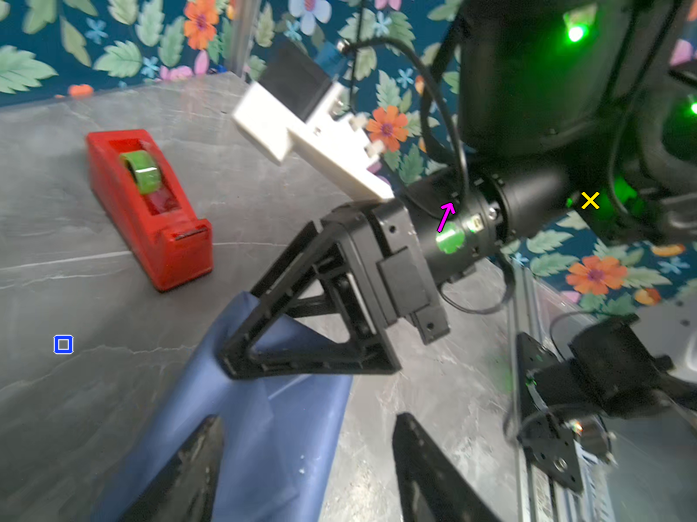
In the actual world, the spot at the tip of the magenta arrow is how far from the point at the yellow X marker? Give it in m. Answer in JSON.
{"result_m": 0.077}

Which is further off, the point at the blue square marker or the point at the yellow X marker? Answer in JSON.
{"result": "point at the blue square marker"}

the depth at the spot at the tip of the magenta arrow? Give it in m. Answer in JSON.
{"result_m": 0.163}

